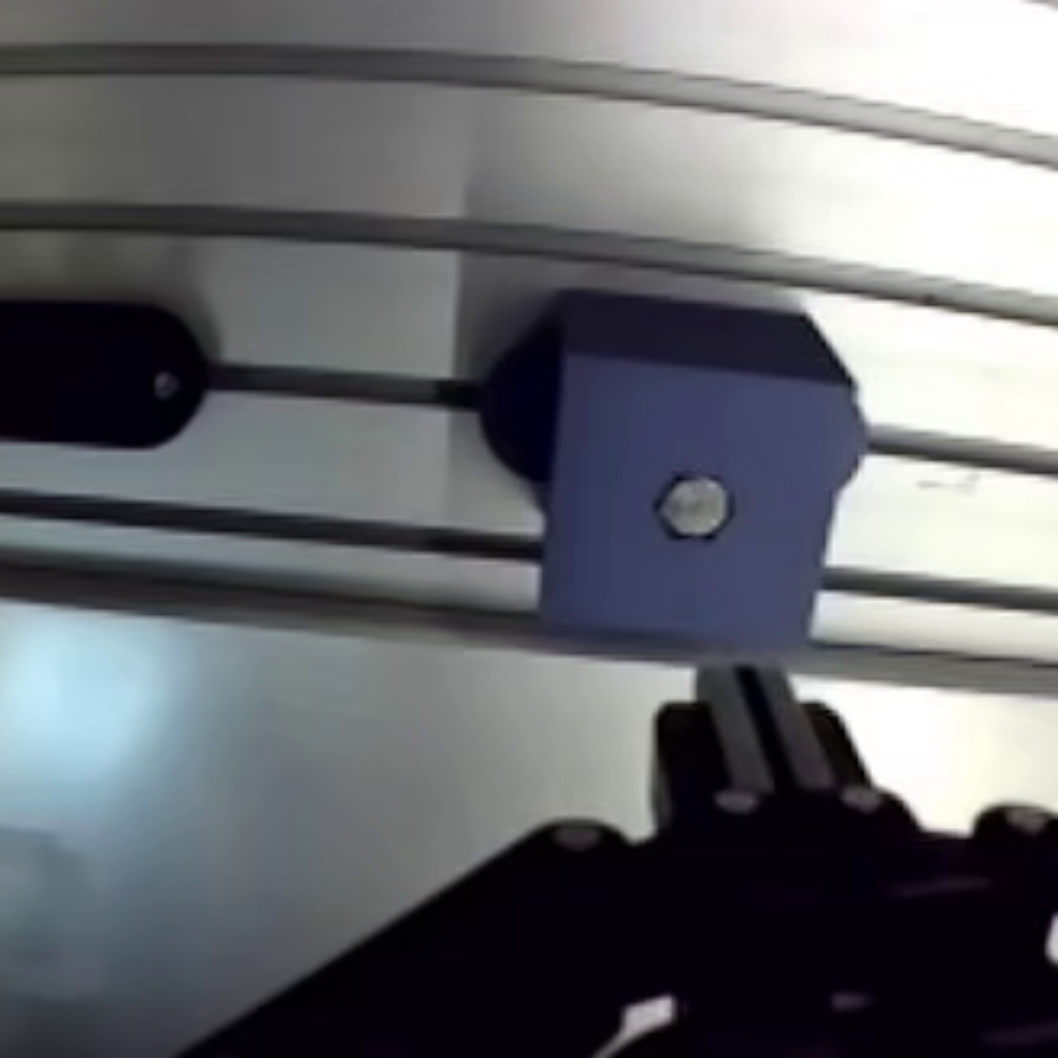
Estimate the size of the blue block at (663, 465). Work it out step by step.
Real size ~ 9.7 cm
Edge pixels: (644, 637), (683, 301)
Size in the image = sqrt((683 - 644)**2 + (637 - 301)**2) = 338 px
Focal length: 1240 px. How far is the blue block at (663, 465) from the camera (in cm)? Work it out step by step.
Depth = focal length * real size / size in the image = 1240 * 9.7 / 338 = 35.6 cm
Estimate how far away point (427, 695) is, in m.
0.41
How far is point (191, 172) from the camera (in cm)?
34.6
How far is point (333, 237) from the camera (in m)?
0.36
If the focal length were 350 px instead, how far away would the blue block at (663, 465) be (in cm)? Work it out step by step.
Depth = focal length * real size / size in the image = 350 * 9.7 / 338 = 10.0 cm
